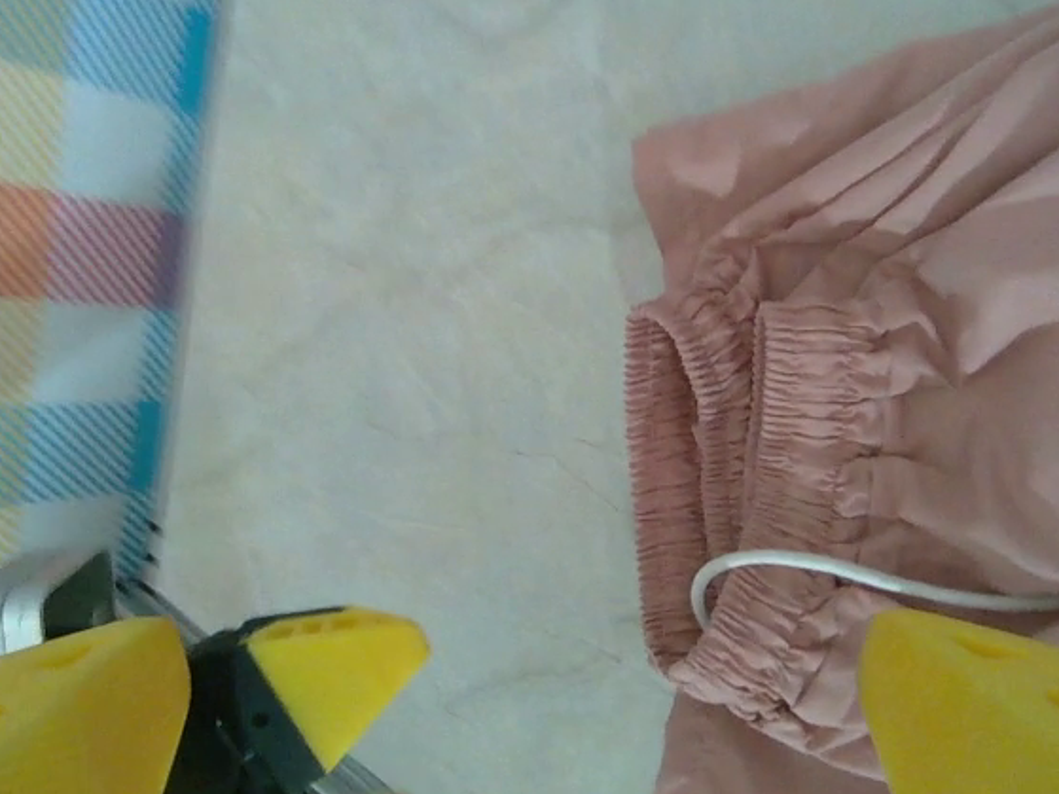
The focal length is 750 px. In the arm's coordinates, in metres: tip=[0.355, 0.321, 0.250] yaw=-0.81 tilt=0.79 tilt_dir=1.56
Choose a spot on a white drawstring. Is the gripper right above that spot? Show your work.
White drawstring: pixel (851, 571)
Where the gripper would land: (862, 499)
Gap right in the image ~ -0.002 m
Gap up in the image ~ -0.022 m
Image right, in the arm's axes = (cos(yaw), sin(yaw)) = (cos(-0.81), sin(-0.81)) = (0.689, -0.724)
Image up, in the arm's axes = (-sin(yaw), cos(yaw)) = (0.724, 0.689)
Move = gap right * image right + gap up * image up = -0.002 * (0.689, -0.724) + (-0.022) * (0.724, 0.689) = (-0.017, -0.014) m
Goal = tip + move = (0.355, 0.321) + (-0.017, -0.014) = (0.338, 0.307) m
Distance to move = sqrt((-0.017)**2 + (-0.014)**2) = 0.022 m
Lined up (within 0.02 m)? 0.022 >= 0.02, so no
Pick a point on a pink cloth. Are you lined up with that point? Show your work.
Pink cloth: pixel (878, 353)
Where the gripper would land: (862, 499)
Gap right in the image ~ 0.007 m
Gap up in the image ~ 0.050 m
Image right, in the arm's axes = (cos(yaw), sin(yaw)) = (cos(-0.81), sin(-0.81)) = (0.689, -0.724)
Image up, in the arm's axes = (-sin(yaw), cos(yaw)) = (0.724, 0.689)
Move = gap right * image right + gap up * image up = 0.007 * (0.689, -0.724) + 0.050 * (0.724, 0.689) = (0.041, 0.029) m
Goal = tip + move = (0.355, 0.321) + (0.041, 0.029) = (0.396, 0.350) m
Distance to move = sqrt(0.041**2 + 0.029**2) = 0.050 m
Lined up (within 0.02 m)? 0.050 >= 0.02, so no
